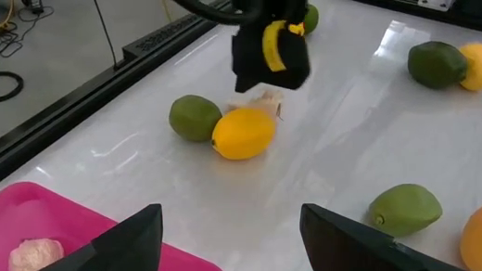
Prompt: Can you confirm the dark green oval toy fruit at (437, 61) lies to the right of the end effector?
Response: Yes

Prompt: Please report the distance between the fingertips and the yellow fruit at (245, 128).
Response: 20.9 cm

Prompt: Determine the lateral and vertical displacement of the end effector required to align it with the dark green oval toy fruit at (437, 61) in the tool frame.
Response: 29.6 cm to the right and 5.6 cm up

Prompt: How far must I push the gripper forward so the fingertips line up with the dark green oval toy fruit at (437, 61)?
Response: 32.2 cm

